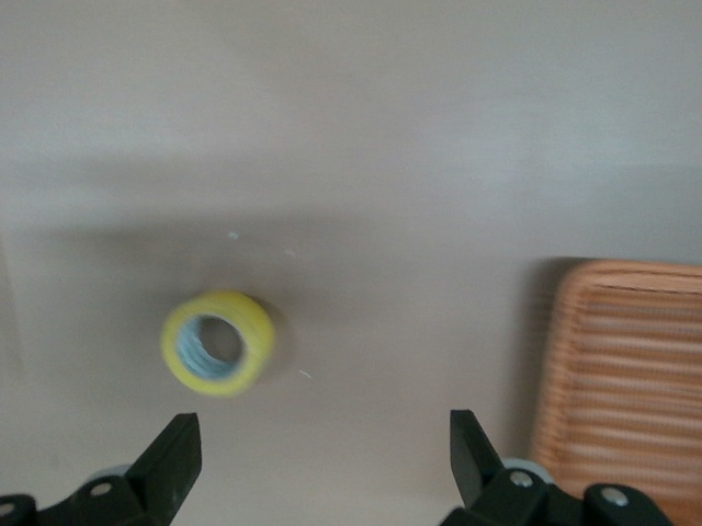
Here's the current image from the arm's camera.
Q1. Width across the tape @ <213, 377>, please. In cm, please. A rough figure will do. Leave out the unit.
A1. 11

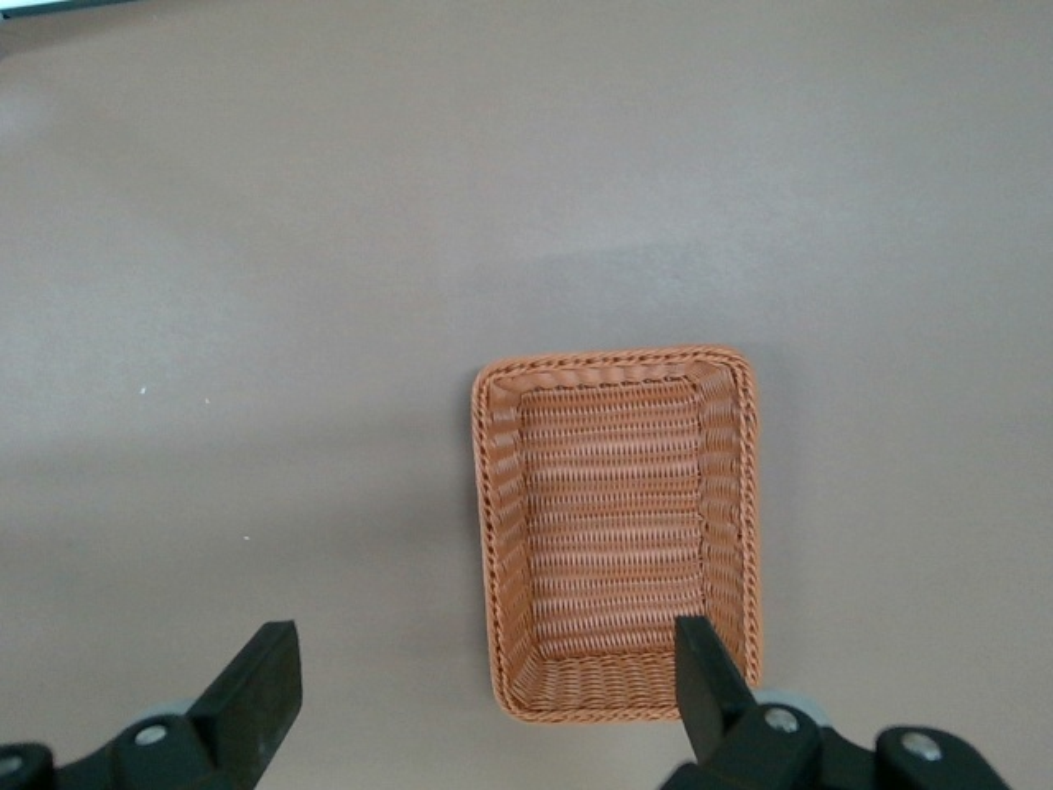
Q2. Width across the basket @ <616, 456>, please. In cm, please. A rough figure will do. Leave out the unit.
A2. 24

